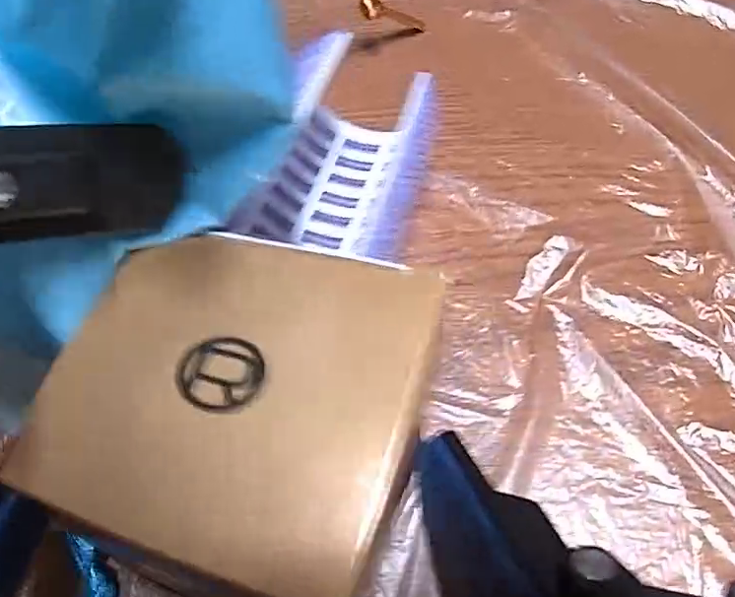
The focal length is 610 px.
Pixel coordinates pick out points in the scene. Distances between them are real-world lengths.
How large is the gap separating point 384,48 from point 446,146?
0.177ft

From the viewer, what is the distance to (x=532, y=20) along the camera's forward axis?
0.683ft

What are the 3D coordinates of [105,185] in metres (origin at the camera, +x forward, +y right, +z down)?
(0.092, -0.042, -0.019)

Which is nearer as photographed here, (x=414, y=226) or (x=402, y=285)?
(x=402, y=285)

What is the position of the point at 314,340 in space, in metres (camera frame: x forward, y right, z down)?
(0.094, -0.008, 0.007)

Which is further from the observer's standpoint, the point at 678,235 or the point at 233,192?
the point at 678,235

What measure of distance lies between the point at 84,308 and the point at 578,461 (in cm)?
10.3

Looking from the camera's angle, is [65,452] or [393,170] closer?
[65,452]

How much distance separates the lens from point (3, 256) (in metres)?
0.093

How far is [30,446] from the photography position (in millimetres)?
84

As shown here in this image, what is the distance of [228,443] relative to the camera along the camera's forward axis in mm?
84

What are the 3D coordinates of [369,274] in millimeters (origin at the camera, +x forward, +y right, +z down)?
(103, 0, -4)

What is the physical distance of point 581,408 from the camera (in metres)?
0.127

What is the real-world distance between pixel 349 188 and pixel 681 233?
93 millimetres

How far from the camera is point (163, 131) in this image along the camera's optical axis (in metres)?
0.103

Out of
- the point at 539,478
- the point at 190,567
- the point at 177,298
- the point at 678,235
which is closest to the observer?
the point at 190,567

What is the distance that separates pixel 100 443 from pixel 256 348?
0.093ft

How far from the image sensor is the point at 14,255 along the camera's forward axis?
3.69 inches

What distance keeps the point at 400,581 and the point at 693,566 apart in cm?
6.3

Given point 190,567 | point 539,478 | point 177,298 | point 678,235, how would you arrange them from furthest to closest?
point 678,235, point 539,478, point 177,298, point 190,567

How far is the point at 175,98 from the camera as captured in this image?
0.321ft

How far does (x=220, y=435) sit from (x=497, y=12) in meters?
0.194

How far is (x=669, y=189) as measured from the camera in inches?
6.21
